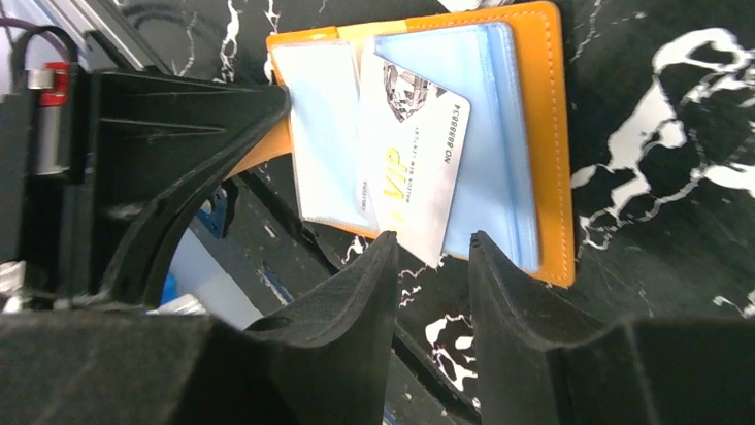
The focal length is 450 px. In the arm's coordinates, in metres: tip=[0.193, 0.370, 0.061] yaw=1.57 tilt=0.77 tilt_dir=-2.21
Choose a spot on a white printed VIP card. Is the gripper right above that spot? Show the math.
White printed VIP card: at (414, 115)
Going straight down, the gripper lands at: (486, 200)
Gap right in the image ≈ -0.033 m
Gap up in the image ≈ 0.030 m
Image right, in the arm's axes = (cos(yaw), sin(yaw)) = (cos(1.57), sin(1.57)) = (0.001, 1.000)
Image up, in the arm's axes = (-sin(yaw), cos(yaw)) = (-1.000, 0.001)
Move = gap right × image right + gap up × image up = -0.033 × (0.001, 1.000) + 0.030 × (-1.000, 0.001) = (-0.030, -0.033) m
New position = tip + move = (0.193, 0.370) + (-0.030, -0.033) = (0.163, 0.337) m
Length of the move = √((-0.030)² + (-0.033)²) = 0.045 m
Lined up (within 0.02 m)? 0.045 ≥ 0.02, so no
